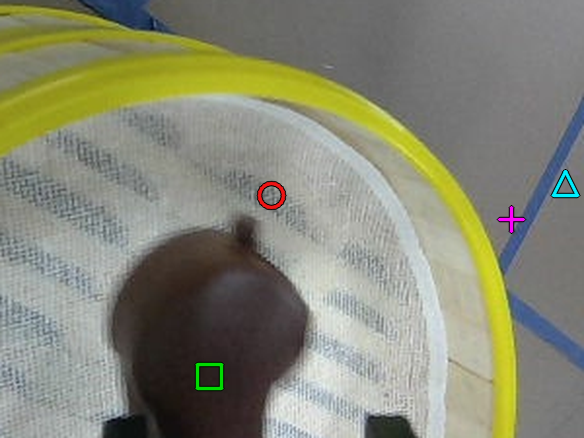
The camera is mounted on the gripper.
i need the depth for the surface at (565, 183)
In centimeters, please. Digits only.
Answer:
46.8
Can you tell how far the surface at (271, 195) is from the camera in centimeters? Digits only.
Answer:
24.2
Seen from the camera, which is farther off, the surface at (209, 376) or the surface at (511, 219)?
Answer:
surface at (511, 219)
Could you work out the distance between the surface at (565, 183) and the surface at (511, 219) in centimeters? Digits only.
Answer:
4.1
